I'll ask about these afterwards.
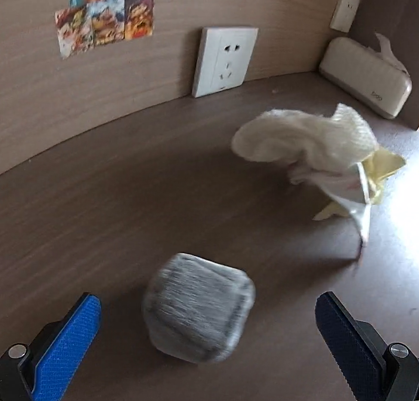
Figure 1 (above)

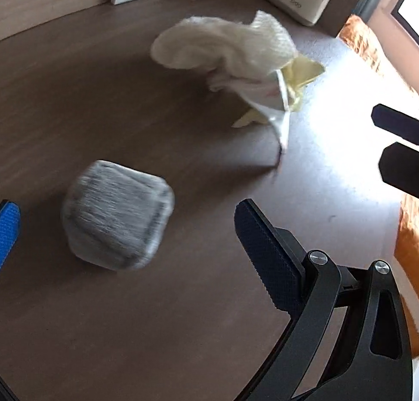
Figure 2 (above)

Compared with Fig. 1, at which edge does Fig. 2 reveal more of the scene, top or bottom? bottom
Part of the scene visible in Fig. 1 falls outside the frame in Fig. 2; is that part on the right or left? left
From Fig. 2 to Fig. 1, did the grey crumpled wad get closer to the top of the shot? no
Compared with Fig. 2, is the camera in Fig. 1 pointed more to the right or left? left
